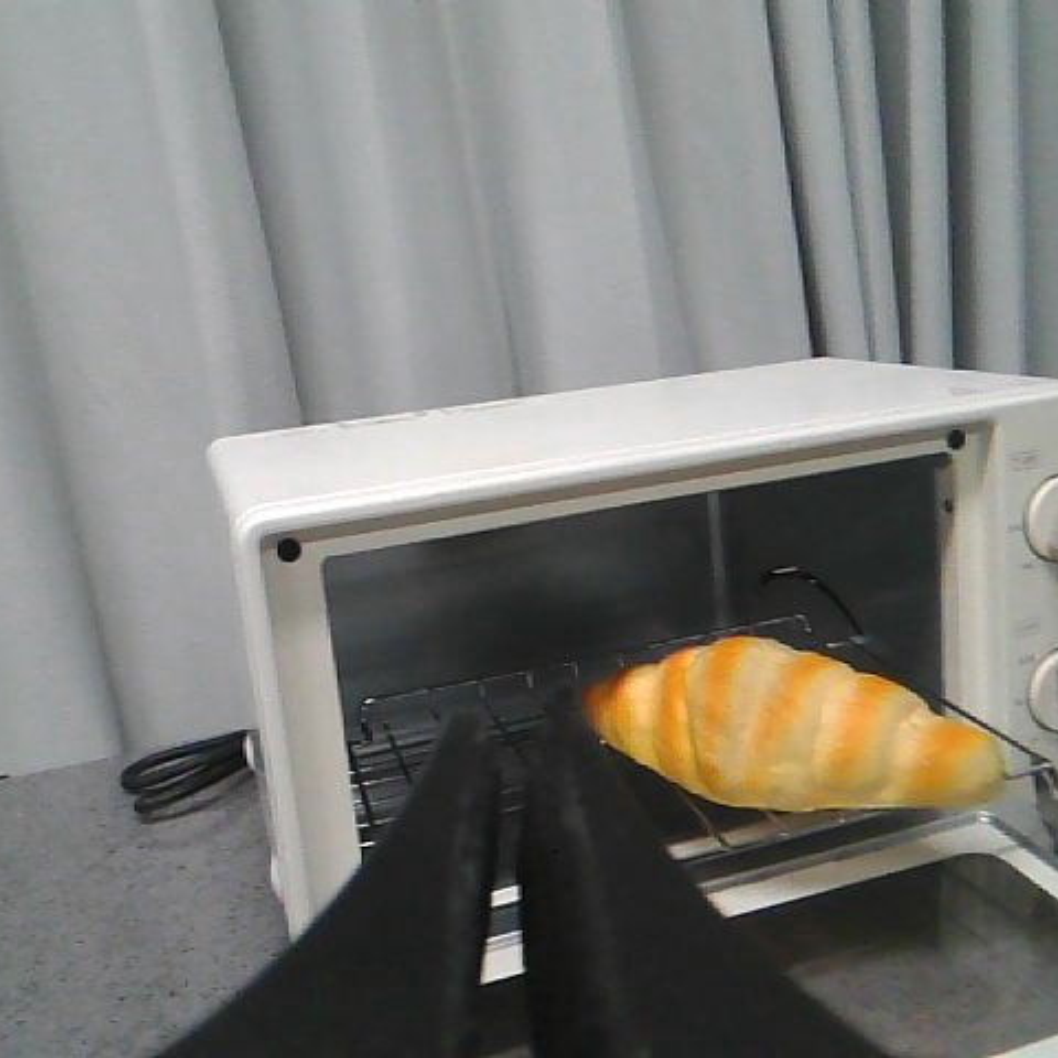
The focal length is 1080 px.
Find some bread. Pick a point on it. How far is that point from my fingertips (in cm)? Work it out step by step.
Where the fingertips would meet: pixel (508, 793), depth ≈ 11.6 cm
Bread: pixel (754, 721), depth ≈ 38.1 cm
Forward = object depth - fingertip depth = 38.1 - 11.6 = 26.5 cm
Right of the fingertips ≈ 8.5 cm
Down from the fingertips ≈ 5.0 cm
Total distance = sqrt(forward^2 + right^2 + down^2) = sqrt(26.5^2 + 8.5^2 + 5.0^2) = 28.3 cm
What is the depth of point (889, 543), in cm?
49.6
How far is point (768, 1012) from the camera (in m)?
0.07
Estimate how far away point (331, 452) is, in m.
0.45
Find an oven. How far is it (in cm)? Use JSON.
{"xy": [911, 523], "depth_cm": 47.8}
